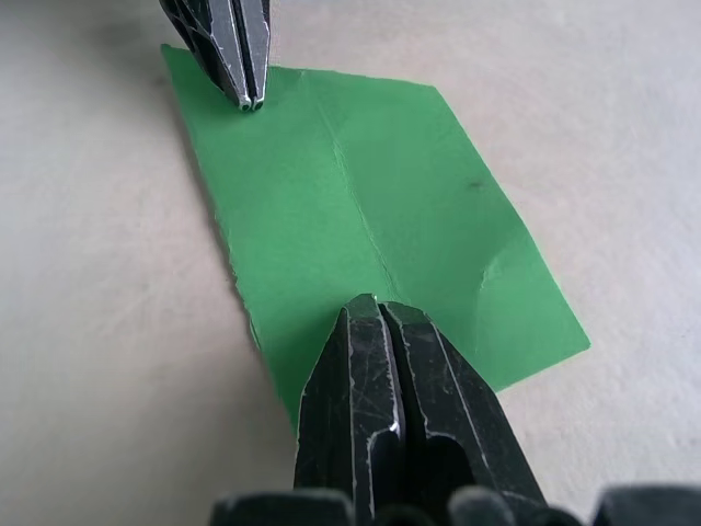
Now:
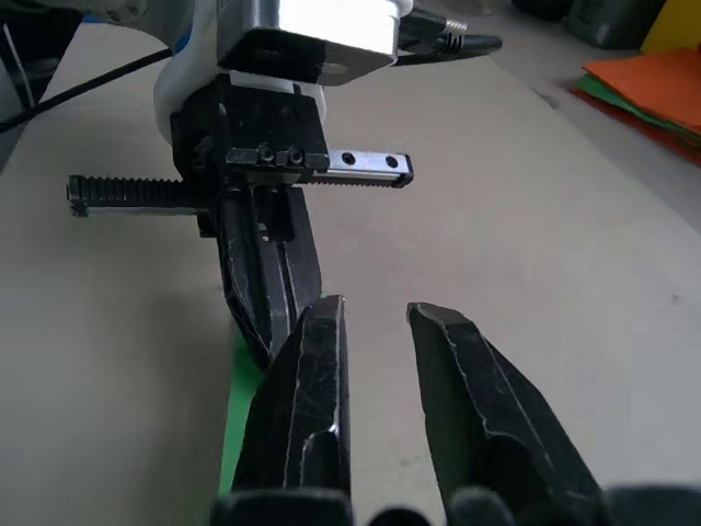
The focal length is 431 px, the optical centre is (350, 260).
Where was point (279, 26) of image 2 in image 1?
out of view
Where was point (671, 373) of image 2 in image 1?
out of view
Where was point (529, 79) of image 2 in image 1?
out of view
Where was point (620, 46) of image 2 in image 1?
out of view
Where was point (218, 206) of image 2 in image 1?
moved
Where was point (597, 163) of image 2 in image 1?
out of view
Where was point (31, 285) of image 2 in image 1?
out of view
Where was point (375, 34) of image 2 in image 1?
out of view
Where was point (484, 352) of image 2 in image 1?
on the gripper
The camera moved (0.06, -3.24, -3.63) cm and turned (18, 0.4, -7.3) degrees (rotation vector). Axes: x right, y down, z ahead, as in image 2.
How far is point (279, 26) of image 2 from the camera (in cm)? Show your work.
Same point in image 1: out of view, so can't triangulate
Depth ≈ 9.4 cm
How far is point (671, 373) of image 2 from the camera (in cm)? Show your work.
Same point in image 1: out of view, so can't triangulate
Depth ≈ 18.3 cm
